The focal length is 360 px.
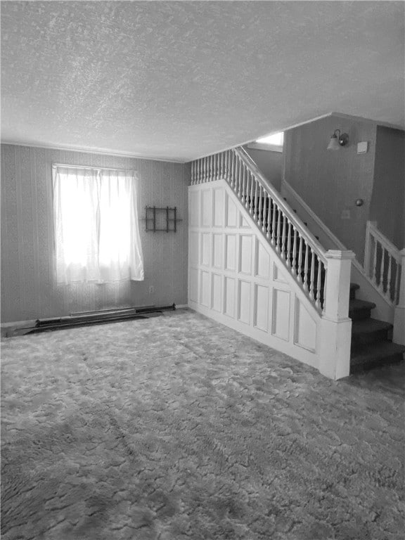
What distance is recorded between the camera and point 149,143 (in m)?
4.82

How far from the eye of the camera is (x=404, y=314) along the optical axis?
410 cm

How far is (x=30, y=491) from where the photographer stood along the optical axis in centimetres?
198

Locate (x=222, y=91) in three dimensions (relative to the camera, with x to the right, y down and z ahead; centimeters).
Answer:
(16, -142, 289)

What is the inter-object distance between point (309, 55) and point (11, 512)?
10.0ft

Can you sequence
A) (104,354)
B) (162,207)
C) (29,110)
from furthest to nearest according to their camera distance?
(162,207), (104,354), (29,110)

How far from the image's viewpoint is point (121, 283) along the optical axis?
19.3 ft

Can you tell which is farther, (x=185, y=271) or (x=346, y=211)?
(x=185, y=271)

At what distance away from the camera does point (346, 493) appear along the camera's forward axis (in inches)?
79.0

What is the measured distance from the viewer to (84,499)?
1933 mm

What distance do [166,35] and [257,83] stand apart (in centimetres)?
92

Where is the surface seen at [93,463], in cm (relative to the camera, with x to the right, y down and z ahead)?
(-67, 118, 223)

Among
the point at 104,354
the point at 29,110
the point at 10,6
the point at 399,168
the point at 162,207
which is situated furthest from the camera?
the point at 162,207

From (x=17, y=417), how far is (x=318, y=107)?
357 cm

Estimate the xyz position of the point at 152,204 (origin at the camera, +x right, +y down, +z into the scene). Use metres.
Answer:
(-0.82, -1.09, 6.01)

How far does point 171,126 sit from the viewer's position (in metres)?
3.91

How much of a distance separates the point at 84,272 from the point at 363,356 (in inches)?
154

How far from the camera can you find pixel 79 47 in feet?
7.17

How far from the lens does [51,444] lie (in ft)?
7.92

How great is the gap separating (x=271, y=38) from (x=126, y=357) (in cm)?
326

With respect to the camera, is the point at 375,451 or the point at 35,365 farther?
the point at 35,365

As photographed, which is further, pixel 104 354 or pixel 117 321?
pixel 117 321

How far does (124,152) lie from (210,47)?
3508mm
